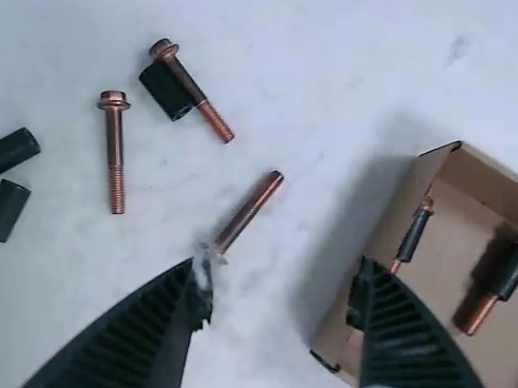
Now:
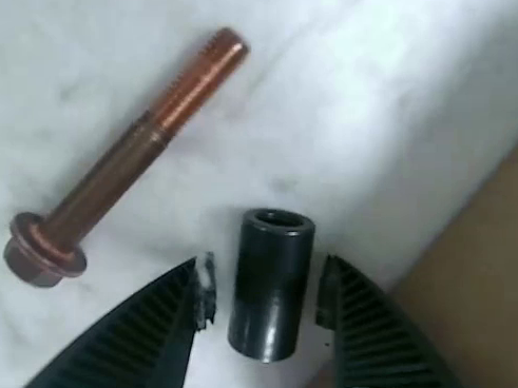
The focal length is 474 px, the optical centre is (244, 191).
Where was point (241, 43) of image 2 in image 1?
[281, 176]
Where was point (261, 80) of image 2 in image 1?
[292, 189]
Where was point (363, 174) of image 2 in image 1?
[334, 224]
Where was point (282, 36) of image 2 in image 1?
[298, 173]
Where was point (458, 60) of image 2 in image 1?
[364, 180]
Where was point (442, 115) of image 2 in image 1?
[361, 200]
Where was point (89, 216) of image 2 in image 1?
[232, 240]
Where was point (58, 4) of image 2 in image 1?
[219, 165]
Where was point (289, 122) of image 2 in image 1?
[304, 205]
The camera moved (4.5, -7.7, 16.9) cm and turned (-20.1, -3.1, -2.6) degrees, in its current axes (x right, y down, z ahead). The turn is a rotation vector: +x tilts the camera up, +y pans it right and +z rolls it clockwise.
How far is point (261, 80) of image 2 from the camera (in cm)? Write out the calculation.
Match in image 1: (292, 189)
Lens distortion: small
Without the rotation = (292, 189) rotated by (20.1, 3.1, 2.6) degrees = (326, 18)
Disparity in x = 326 - 261 = 65 px
Pixels from centre = 326 - 244 = 82 px
Depth = (focal length * move right - pixels from centre * move ahead) / disparity = (474 * 4.5 - 82 * 16.9) / 65 = (2133 - 1385.8) / 65 = 747.2 / 65 = 11.5 cm
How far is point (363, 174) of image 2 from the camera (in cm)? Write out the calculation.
Match in image 1: (334, 224)
Lens distortion: small
Without the rotation = (334, 224) rotated by (20.1, 3.1, 2.6) degrees = (367, 58)
Disparity in y = 58 - 174 = -116 px
Pixels from centre = 58 - 191 = -133 px
Depth = (focal length * move down - pixels from centre * move ahead) / disparity = (474 * (-7.7) - (-133) * 16.9) / (-116) = (-3649.8 - (-2247.7)) / (-116) = -1402.1 / (-116) = 12.1 cm
